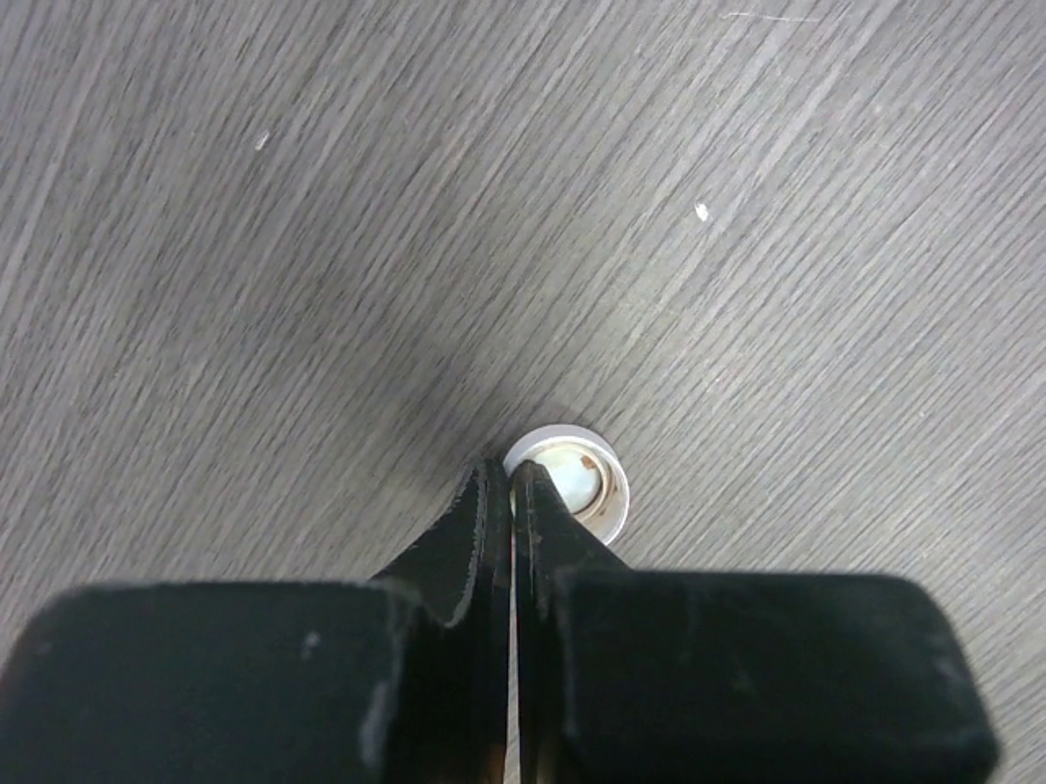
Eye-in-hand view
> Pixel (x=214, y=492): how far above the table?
About 0.0 in
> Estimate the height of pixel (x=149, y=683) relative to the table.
About 4.2 in
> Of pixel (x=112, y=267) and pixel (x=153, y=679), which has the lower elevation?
Pixel (x=112, y=267)
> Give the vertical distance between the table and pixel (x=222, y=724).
About 4.3 in
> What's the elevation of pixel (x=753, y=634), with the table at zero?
About 4.1 in
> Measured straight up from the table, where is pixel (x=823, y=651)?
About 4.2 in
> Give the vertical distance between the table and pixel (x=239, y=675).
About 4.2 in
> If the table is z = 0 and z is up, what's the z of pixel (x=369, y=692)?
About 4.2 in
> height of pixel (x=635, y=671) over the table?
About 4.2 in
